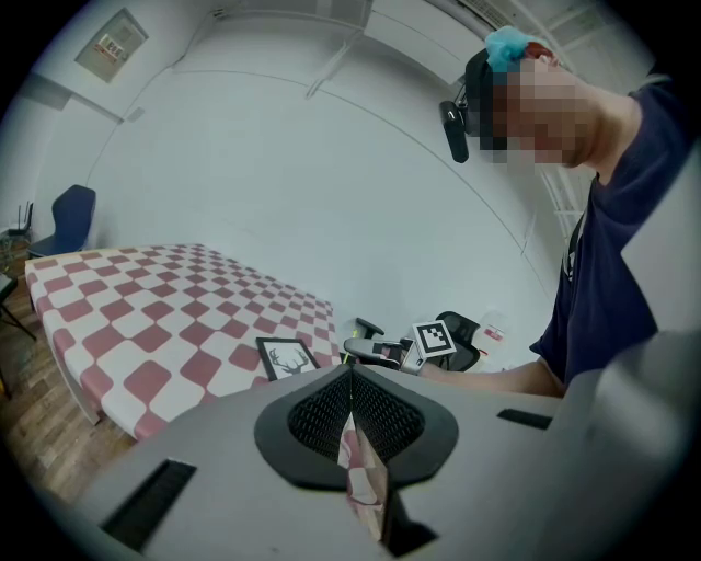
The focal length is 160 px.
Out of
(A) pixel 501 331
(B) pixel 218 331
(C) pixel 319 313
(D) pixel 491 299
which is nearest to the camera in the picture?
(B) pixel 218 331

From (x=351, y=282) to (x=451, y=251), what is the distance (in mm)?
850

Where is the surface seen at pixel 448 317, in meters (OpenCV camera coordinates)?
(0.723, 0.267, 1.101)

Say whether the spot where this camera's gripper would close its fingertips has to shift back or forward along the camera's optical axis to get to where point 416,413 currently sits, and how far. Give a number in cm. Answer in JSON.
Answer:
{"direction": "back", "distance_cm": 5.1}

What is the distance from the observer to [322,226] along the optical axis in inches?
39.74

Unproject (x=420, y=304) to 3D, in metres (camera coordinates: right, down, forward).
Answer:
(0.549, 0.182, 1.240)

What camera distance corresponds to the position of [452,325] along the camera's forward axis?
3.478 feet

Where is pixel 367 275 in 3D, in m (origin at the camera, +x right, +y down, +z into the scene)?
(0.117, -0.038, 1.122)

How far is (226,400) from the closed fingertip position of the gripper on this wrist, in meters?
0.086

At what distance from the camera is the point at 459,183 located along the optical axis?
1095mm

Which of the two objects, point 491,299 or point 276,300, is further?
point 491,299

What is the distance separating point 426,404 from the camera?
0.202 ft

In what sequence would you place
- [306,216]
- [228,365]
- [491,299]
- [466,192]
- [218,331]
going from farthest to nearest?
[491,299]
[466,192]
[306,216]
[218,331]
[228,365]

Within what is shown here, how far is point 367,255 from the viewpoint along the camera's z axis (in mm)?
1094

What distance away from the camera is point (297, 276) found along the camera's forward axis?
104.7 cm

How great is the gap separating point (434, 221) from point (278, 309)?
1.183 meters

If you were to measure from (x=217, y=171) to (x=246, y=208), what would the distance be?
365mm

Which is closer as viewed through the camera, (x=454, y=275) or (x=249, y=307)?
(x=249, y=307)

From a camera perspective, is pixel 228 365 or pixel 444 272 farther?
pixel 444 272

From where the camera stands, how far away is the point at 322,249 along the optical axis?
3.406 ft

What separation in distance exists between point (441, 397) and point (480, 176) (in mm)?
1831

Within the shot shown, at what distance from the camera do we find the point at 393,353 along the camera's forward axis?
0.263 metres

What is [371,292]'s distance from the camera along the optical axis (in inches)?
45.33

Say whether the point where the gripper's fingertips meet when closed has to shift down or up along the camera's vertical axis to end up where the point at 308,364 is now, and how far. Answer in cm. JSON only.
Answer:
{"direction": "down", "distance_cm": 18.1}

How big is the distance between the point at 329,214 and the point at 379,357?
94.4 centimetres

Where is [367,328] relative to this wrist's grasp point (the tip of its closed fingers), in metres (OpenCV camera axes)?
(0.116, 0.291, 1.065)

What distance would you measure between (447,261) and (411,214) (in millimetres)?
483
